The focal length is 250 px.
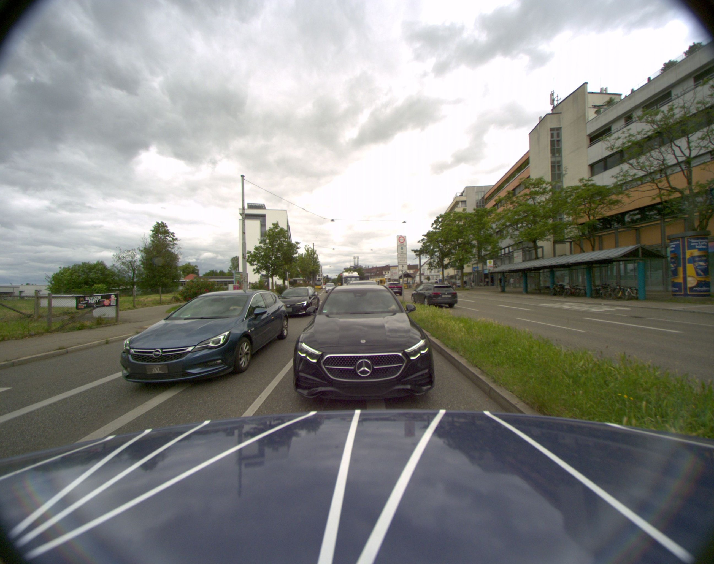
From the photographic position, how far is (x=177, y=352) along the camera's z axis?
368 cm

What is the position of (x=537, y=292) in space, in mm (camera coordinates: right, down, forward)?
(19259, 875, 27004)

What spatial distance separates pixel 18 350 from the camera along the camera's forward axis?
6.67m

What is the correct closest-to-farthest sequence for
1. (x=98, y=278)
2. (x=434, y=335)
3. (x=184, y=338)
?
(x=184, y=338), (x=434, y=335), (x=98, y=278)

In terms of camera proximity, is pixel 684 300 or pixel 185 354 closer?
pixel 185 354

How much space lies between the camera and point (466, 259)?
37201 millimetres

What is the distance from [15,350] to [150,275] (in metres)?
49.1

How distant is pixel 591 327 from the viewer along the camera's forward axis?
30.0ft

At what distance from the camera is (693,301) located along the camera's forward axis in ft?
48.2

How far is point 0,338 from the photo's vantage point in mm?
7130

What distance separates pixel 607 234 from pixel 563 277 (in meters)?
6.54

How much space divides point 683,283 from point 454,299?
46.6 feet

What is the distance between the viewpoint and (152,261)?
45.8 metres

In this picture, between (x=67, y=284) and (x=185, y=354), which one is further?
(x=67, y=284)

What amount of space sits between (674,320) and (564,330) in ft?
22.4

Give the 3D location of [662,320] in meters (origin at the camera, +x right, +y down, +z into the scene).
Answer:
(13.44, 1.56, 11.09)

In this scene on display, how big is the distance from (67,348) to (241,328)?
6.22m

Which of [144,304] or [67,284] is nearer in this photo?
[144,304]

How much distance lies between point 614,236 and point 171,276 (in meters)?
67.5

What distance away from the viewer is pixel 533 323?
10.3 meters

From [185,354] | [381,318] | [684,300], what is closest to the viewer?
[185,354]

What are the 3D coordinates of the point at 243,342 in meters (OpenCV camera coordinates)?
(-2.06, 1.05, 4.51)

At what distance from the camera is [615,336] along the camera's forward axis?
24.8ft
